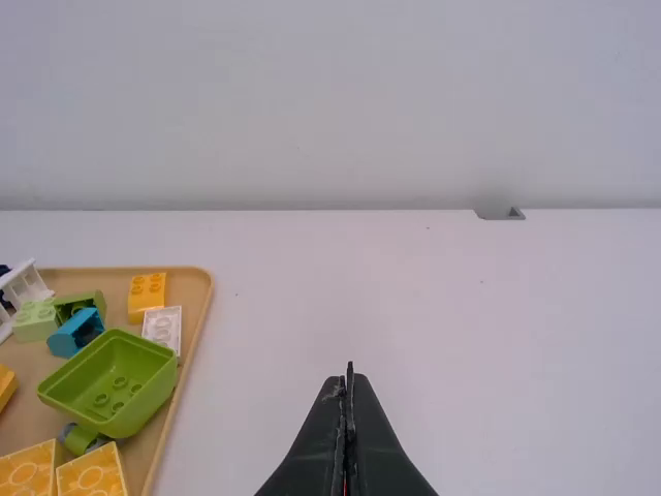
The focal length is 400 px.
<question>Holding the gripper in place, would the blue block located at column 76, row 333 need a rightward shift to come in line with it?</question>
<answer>Yes.</answer>
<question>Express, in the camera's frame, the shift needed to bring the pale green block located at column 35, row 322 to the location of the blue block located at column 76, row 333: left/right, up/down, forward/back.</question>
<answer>Right: 4.5 cm / down: 0.6 cm / back: 1.4 cm.</answer>
